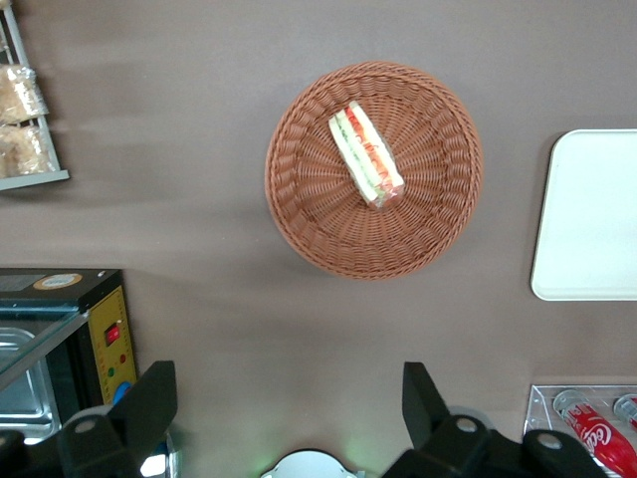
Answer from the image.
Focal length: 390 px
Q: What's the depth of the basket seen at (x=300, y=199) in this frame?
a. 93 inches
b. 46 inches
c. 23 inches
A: c
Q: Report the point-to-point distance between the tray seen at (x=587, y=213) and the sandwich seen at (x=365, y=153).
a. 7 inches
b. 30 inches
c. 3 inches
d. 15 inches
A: d
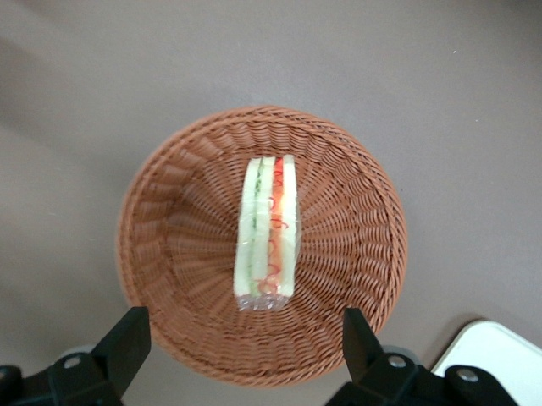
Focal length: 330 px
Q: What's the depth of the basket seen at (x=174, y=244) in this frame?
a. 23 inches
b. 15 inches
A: b
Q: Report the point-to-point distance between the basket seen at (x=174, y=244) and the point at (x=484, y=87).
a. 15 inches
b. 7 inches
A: a
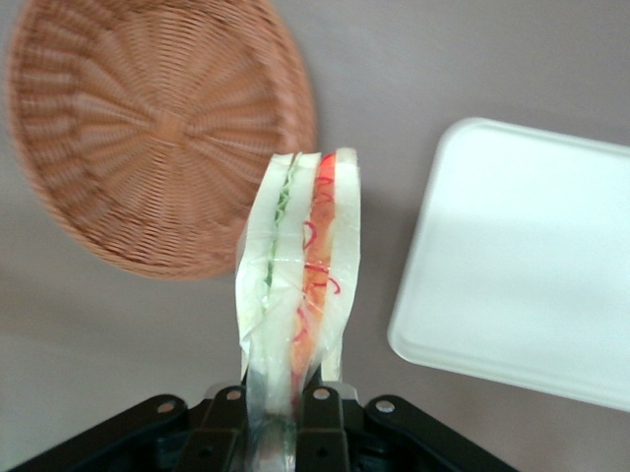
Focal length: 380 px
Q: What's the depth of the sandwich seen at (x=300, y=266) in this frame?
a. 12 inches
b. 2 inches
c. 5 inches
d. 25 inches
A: c
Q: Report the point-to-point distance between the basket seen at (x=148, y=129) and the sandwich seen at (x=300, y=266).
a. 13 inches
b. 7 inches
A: a
